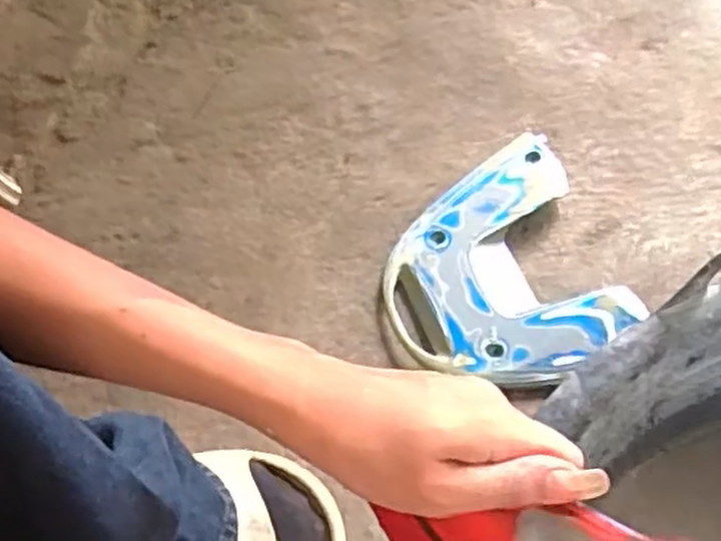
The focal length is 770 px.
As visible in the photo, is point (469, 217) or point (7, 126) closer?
point (469, 217)

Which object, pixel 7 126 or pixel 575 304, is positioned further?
pixel 7 126

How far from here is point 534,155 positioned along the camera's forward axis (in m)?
0.63

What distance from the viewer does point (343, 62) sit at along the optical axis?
2.297 feet

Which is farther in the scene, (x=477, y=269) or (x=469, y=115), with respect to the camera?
(x=469, y=115)

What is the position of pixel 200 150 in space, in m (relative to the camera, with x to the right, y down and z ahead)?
(-0.138, -0.103, 0.666)

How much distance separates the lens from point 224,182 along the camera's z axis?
0.66 metres

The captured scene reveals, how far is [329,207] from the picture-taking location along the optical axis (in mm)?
640

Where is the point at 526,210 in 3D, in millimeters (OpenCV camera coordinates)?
(131, -47, 609)

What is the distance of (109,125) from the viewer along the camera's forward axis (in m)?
0.68

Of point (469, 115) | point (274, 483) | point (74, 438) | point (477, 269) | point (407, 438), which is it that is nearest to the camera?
point (74, 438)

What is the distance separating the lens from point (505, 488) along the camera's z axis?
0.32 m

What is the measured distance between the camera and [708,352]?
0.41 metres

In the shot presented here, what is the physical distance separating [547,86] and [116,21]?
0.41m

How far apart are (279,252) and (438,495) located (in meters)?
0.34

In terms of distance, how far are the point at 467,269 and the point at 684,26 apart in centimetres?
32.3

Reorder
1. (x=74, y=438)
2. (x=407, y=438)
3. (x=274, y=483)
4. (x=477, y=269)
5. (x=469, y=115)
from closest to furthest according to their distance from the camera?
(x=74, y=438) → (x=407, y=438) → (x=274, y=483) → (x=477, y=269) → (x=469, y=115)

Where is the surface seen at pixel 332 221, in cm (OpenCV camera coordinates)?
(-2.3, -4.0, 63.6)

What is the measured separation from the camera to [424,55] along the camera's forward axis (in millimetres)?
696

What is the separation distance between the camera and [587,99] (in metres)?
0.67

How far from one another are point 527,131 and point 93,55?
0.40m

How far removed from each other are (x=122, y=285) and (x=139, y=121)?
373 mm

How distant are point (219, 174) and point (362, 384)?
36.9 cm
